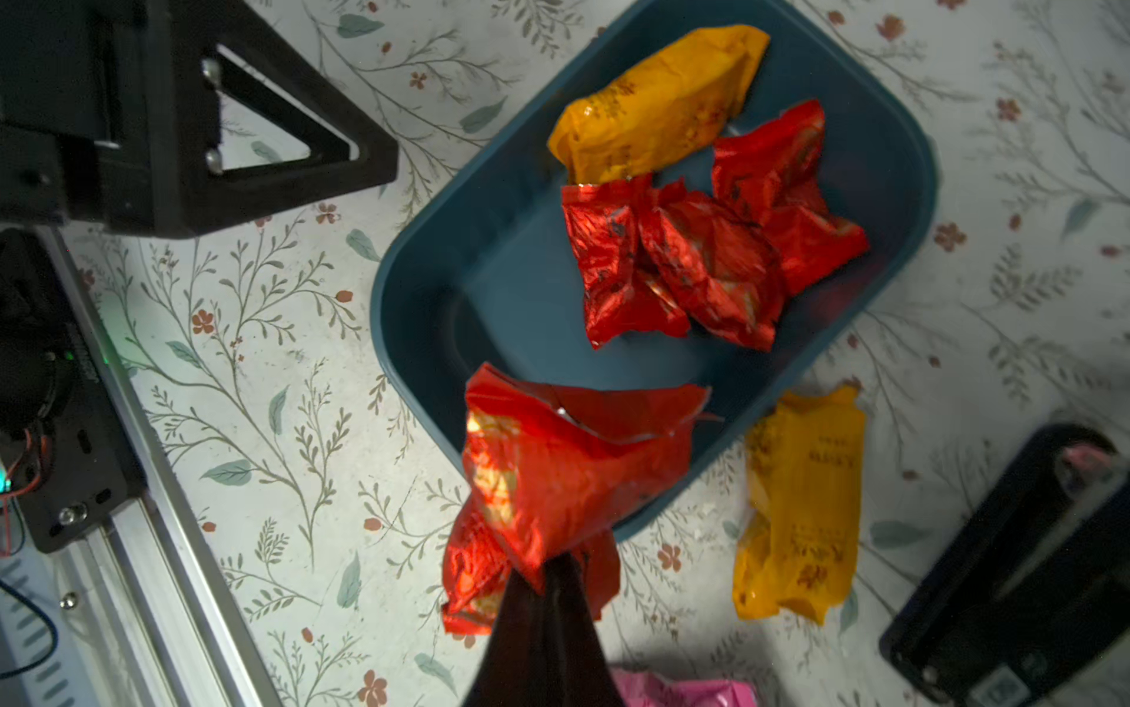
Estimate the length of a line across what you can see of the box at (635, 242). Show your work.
Actual size ≈ 16.6 cm
Opposite edges: (513, 118), (783, 391)
Size in pixels = √((783 − 513)² + (391 − 118)²) = 384 px
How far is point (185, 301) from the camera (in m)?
0.259
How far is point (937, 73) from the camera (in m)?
0.242
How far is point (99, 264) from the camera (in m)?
0.266
